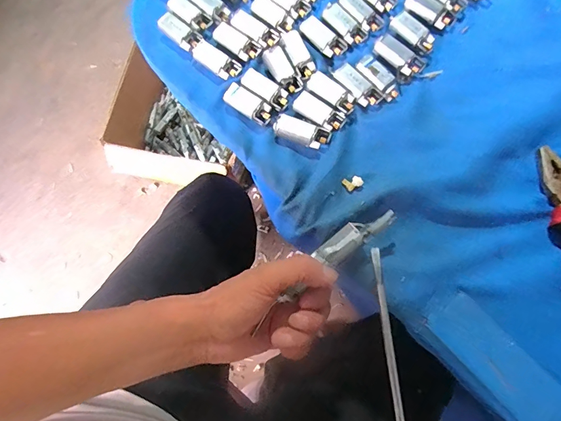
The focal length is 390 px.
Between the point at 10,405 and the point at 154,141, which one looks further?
the point at 154,141

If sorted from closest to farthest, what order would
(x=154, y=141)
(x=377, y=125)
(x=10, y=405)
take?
1. (x=10, y=405)
2. (x=377, y=125)
3. (x=154, y=141)

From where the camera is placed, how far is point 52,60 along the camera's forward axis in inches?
44.59

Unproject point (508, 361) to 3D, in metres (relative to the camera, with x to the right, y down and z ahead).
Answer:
(0.177, 0.117, 0.302)

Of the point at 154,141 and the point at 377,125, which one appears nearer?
the point at 377,125

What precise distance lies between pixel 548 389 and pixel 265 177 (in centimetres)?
27.7

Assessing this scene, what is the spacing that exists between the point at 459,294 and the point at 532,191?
0.353 feet

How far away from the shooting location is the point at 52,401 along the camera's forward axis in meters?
0.283

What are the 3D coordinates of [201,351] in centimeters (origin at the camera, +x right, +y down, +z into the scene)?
(-6.2, 11.0, 30.1)

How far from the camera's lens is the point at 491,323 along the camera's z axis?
0.306 meters

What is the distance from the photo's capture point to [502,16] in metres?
0.374

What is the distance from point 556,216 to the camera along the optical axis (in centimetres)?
31.2

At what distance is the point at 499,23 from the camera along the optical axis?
1.220ft

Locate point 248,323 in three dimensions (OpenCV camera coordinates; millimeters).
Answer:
(-24, 85, 290)

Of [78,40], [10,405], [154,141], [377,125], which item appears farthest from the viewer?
[78,40]

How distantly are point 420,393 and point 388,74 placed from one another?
0.422 m

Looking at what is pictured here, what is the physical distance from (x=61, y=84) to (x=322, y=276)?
3.691ft

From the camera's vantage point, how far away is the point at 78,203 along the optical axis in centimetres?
102.2

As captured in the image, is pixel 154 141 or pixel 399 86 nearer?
pixel 399 86

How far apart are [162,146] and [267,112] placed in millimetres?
720

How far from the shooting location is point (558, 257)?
31.3 centimetres

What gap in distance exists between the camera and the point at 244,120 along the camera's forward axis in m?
0.357

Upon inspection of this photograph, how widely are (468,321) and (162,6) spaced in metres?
0.404
